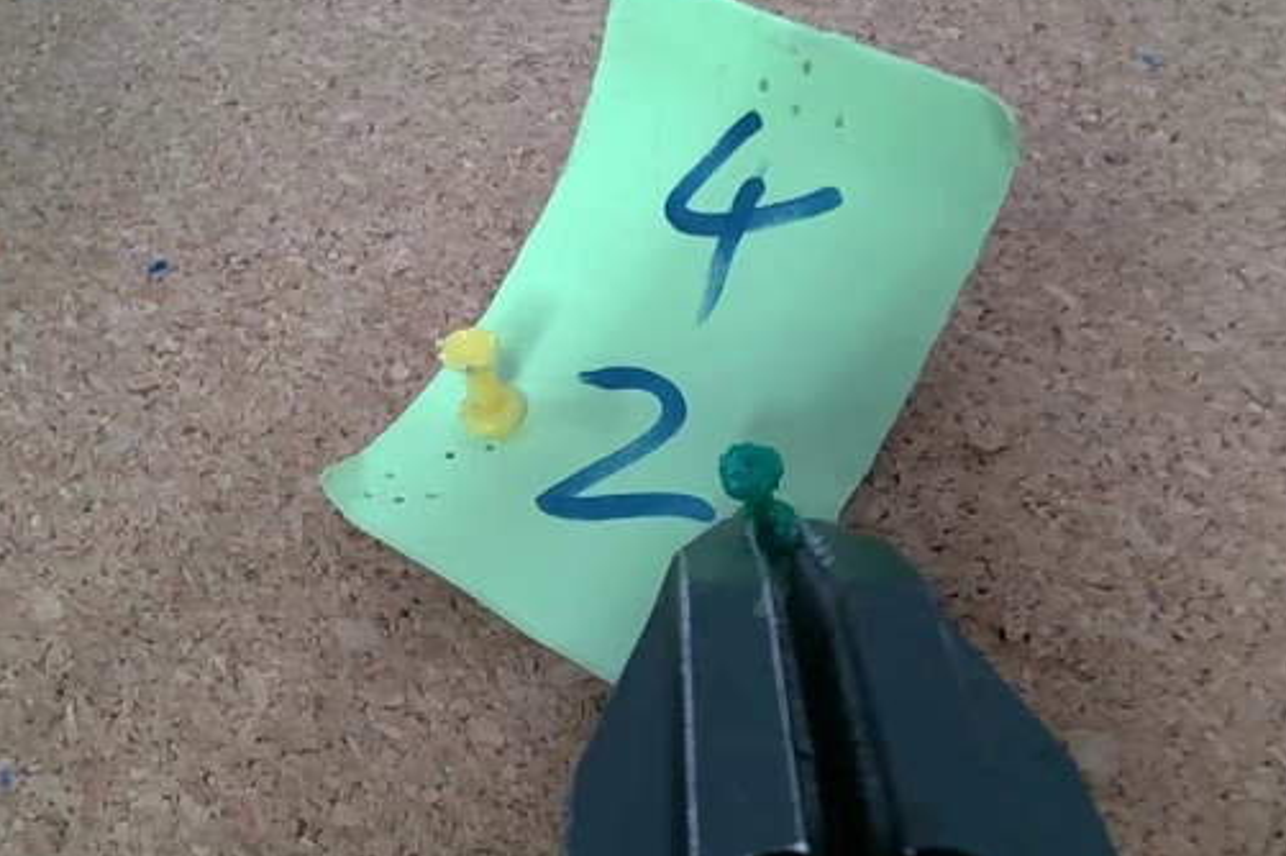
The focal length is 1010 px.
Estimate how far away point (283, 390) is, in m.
0.127
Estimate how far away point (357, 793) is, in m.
0.101
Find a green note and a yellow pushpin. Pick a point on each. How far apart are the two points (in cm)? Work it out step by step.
Green note: pixel (749, 257), depth ≈ 12.1 cm
Yellow pushpin: pixel (493, 411), depth ≈ 11.6 cm
Gap across the image ≈ 3.5 cm
Depth gap = 12.1 − 11.6 = 0.5 cm
Distance = √(gap across the image² + depth gap²) = √(3.5² + 0.5²) = 3.5 cm
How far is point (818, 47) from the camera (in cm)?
11.2
